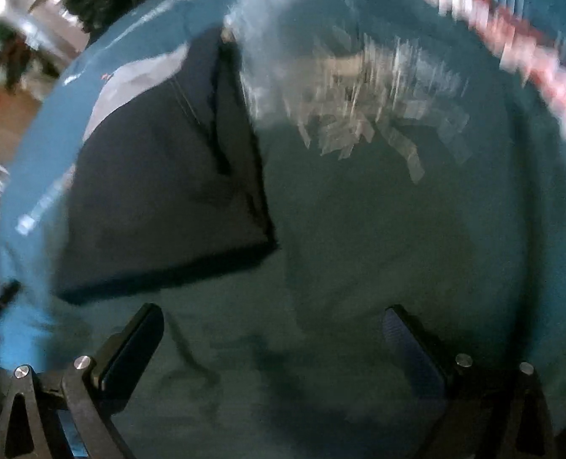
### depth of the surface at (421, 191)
5.4 in, roughly.

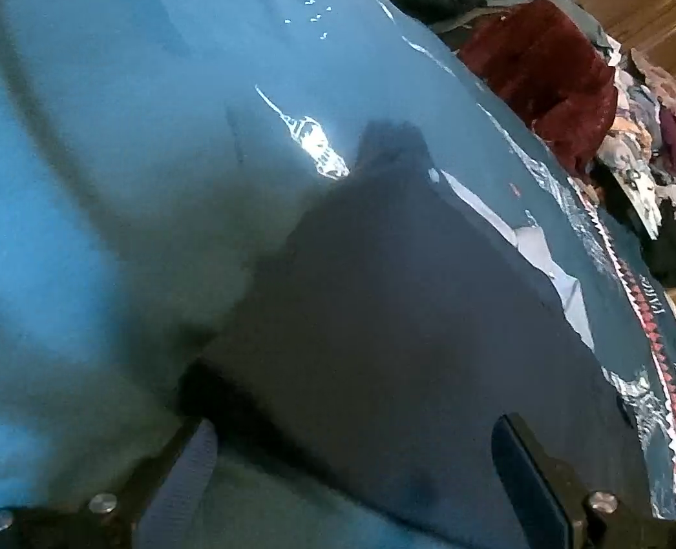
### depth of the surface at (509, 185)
17.9 in, roughly.

